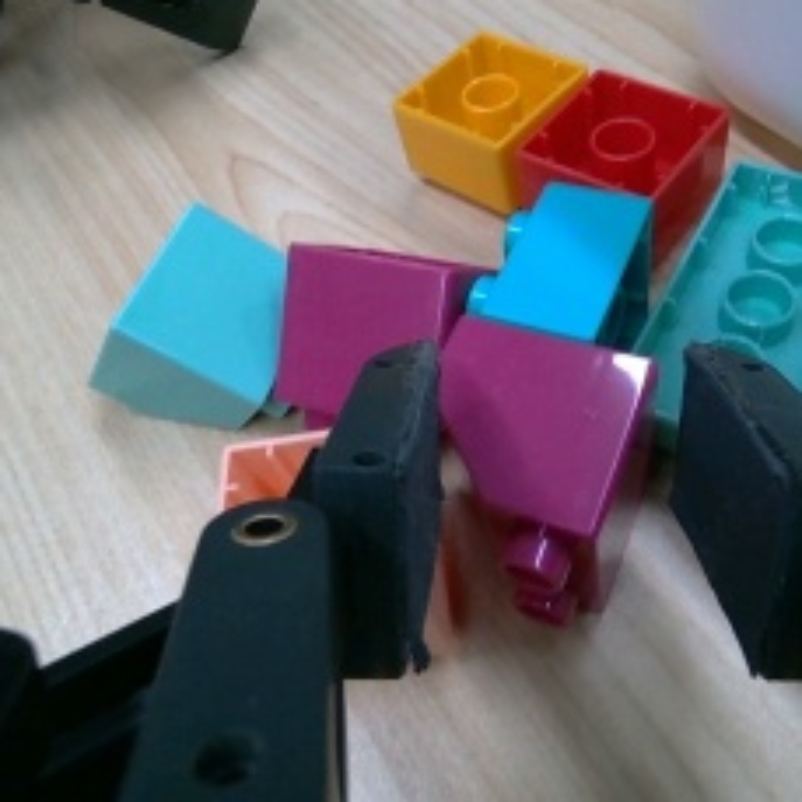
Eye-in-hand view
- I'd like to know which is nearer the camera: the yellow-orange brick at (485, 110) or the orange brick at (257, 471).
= orange brick
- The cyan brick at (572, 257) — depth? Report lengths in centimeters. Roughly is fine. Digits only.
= 12
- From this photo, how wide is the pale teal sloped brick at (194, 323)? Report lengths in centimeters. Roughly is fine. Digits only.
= 3
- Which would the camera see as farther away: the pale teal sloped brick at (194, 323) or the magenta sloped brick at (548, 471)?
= pale teal sloped brick
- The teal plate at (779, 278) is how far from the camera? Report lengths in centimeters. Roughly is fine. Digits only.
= 14
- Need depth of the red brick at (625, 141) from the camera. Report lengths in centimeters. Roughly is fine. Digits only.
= 16
